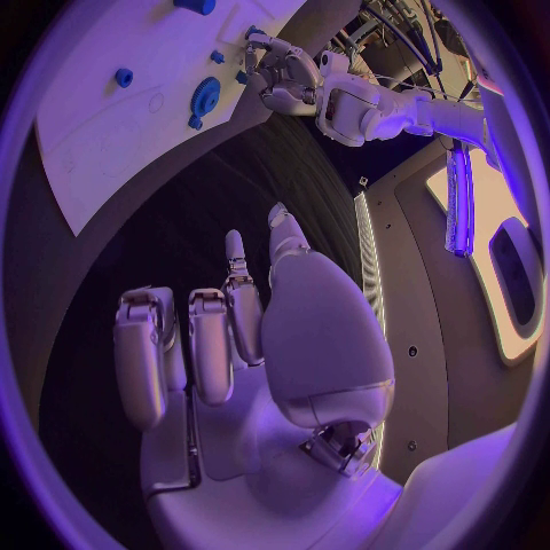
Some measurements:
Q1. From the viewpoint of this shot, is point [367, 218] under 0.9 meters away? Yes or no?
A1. No.

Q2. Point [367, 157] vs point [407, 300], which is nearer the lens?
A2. Point [407, 300].

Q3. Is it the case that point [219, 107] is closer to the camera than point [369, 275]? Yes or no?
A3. Yes.

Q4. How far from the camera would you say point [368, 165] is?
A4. 2.32 meters.

